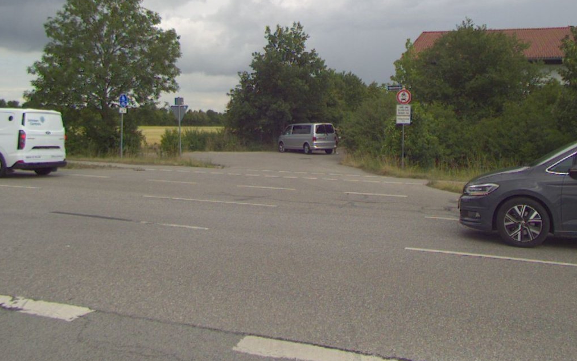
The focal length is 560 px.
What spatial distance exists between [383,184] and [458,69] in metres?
15.1

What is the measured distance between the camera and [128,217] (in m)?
8.90

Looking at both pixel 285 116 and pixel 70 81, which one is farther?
pixel 285 116

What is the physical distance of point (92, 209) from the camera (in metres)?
9.50

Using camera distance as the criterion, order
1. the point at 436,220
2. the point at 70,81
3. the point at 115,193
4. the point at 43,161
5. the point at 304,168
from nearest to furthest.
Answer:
the point at 436,220, the point at 115,193, the point at 43,161, the point at 304,168, the point at 70,81

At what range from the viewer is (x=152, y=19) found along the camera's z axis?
27.8m

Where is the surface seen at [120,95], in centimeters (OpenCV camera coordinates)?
(-767, -373, 2523)

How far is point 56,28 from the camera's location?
2657 centimetres

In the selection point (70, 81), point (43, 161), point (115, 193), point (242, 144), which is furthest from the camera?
point (242, 144)

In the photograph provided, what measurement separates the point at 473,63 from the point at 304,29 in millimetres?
16512

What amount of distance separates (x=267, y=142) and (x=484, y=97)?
18077 mm

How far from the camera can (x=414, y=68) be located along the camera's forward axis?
96.8 feet

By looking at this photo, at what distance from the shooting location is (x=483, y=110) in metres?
27.6

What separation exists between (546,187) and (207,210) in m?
5.35

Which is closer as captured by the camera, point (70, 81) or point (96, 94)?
point (70, 81)

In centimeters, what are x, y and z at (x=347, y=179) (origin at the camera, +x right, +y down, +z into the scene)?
(177, -4, 1699)

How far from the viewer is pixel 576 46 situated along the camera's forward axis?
75.1 ft

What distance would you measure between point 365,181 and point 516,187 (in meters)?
8.70

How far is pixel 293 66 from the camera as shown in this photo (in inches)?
1542

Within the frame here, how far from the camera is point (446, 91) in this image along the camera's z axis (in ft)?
95.3

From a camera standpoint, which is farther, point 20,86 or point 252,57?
point 252,57

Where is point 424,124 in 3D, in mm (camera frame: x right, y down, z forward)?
(5899, -2343, 24216)

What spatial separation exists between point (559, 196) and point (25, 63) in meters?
24.6
